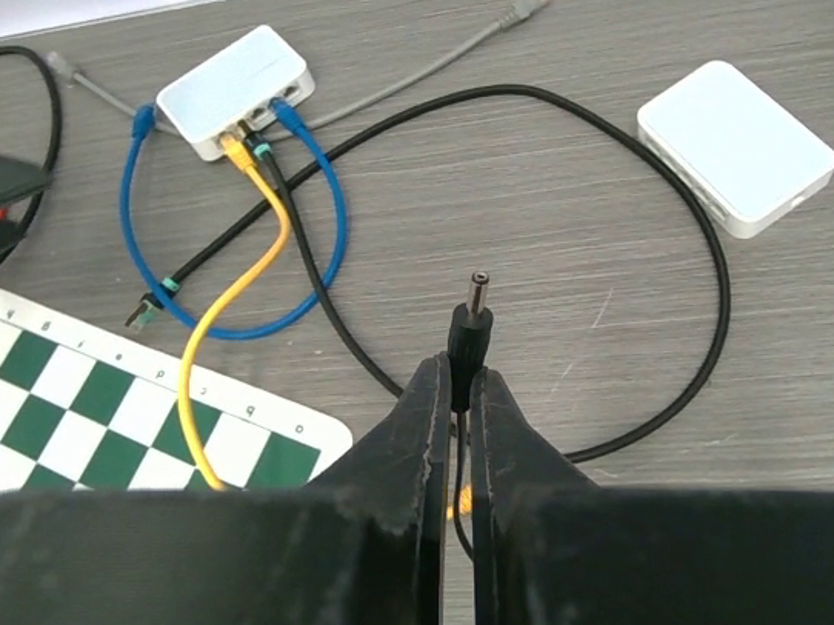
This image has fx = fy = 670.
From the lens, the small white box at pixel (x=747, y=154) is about 39.0 cm away.
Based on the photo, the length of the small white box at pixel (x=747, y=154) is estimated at 10.7 cm.
